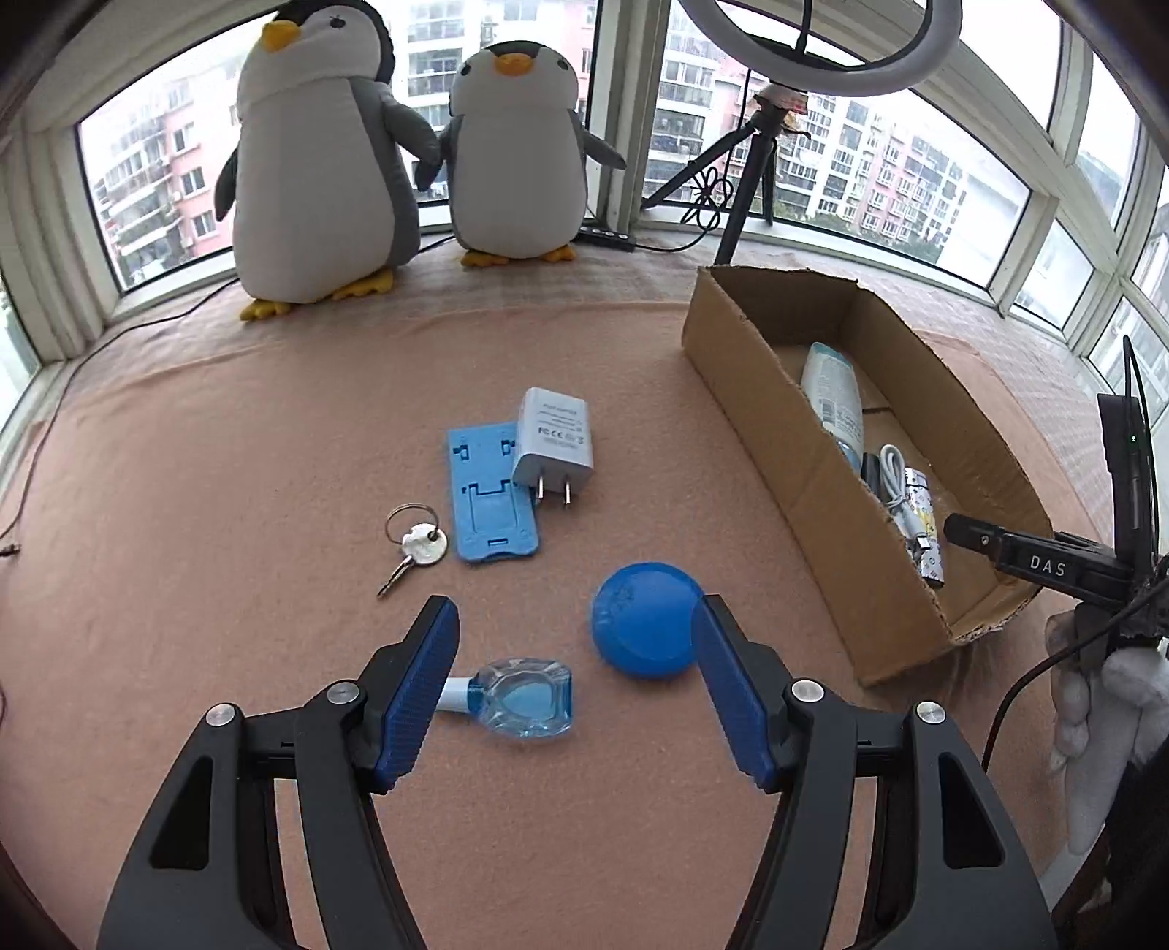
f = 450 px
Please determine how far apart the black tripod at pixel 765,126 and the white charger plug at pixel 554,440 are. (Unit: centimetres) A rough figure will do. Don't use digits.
thirty-nine centimetres
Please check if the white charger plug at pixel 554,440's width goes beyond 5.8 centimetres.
no
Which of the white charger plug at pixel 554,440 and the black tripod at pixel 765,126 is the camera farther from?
the black tripod
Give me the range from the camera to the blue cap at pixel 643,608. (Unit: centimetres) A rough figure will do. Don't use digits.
seventeen centimetres
